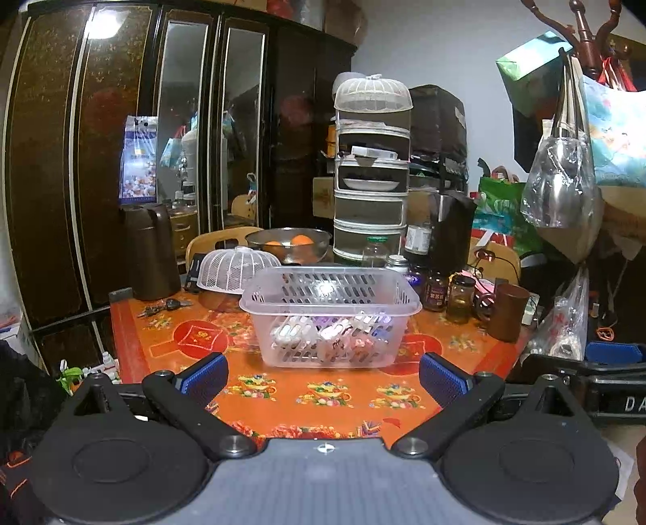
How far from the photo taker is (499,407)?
0.260ft

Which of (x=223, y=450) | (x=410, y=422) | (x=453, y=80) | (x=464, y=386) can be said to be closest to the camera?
(x=223, y=450)

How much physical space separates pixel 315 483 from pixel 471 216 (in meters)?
0.892

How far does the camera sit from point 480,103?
3.870 ft

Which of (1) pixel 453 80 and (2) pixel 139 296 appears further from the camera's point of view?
(1) pixel 453 80

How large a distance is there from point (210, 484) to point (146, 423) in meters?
0.027

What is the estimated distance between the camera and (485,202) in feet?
3.693

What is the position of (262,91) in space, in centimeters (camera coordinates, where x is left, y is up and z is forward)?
(30.6, 98.7, 126.8)

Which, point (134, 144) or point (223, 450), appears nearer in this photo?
point (223, 450)

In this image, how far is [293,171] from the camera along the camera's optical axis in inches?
62.03

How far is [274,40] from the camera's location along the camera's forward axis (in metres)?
1.183

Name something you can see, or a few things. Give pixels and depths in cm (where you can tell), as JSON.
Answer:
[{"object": "white mesh food cover", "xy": [234, 268]}, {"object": "brown jug", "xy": [151, 250], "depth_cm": 71.4}, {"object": "orange patterned tablecloth", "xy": [323, 395], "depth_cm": 44.9}, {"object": "clear slotted plastic basket", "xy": [330, 297]}, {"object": "tiered food rack", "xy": [371, 173], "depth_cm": 83.8}]

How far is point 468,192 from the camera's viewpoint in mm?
1433

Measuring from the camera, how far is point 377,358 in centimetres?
50.6

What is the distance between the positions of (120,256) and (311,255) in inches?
31.99

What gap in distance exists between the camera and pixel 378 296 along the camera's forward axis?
628 mm

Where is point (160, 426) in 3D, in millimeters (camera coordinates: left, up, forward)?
(40, -35, 60)

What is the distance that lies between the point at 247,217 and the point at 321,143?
638 mm
